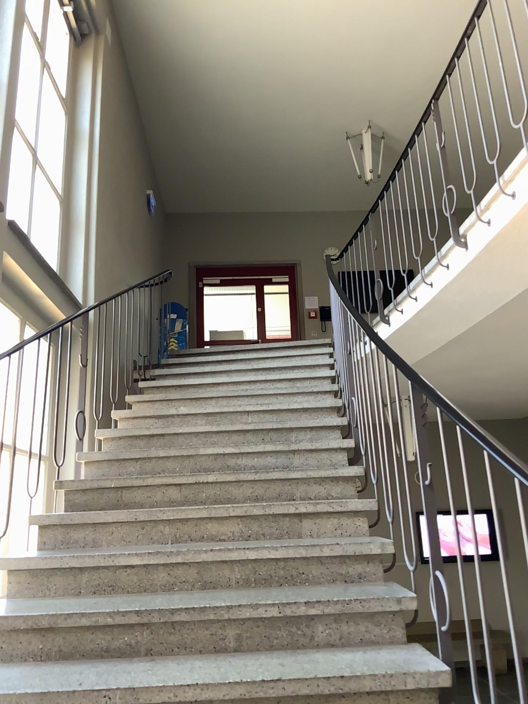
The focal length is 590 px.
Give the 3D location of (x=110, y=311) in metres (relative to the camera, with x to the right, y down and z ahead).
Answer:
(-1.11, -0.25, 4.27)

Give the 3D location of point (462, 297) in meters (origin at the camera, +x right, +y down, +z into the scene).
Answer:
(1.31, -0.31, 3.84)

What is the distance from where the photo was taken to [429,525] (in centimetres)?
201

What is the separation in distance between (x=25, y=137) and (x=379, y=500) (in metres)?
2.83

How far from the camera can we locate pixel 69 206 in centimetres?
468

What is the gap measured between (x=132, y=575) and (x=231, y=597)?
46 cm

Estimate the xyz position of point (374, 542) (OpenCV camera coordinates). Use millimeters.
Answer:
(456, 809, 2400)

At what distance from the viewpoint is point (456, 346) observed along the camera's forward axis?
4.66 meters

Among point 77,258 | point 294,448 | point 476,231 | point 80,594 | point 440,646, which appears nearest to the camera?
point 440,646

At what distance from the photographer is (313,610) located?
2.02 m

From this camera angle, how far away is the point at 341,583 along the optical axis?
89.6 inches

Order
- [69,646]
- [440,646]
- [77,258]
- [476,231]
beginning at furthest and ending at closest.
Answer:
[77,258] > [476,231] > [69,646] > [440,646]

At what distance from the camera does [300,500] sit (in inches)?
114

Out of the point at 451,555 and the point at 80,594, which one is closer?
the point at 451,555

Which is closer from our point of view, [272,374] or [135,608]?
[135,608]

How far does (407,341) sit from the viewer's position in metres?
4.77

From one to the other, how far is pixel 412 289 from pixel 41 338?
2.54 metres

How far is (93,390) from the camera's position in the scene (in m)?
3.74

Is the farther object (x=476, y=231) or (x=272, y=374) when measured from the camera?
(x=272, y=374)

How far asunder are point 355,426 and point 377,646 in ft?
5.10

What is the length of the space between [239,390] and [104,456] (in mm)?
1216

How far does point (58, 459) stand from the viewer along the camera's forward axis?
3.10 metres

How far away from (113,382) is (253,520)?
1.92 m
